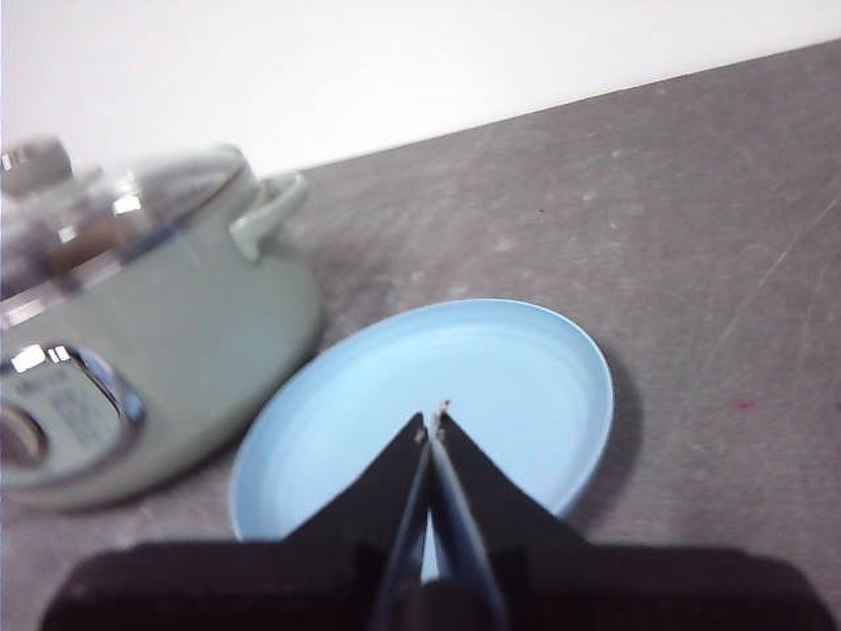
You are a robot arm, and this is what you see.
### remaining gripper advance to the plate located at (526, 381) in centimeters? Return JSON.
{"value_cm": 17.4}

### Determine the left-right offset of the plate located at (526, 381) from the fingertips. (in centimeters) Return JSON. Positive means right.
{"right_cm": 5.3}

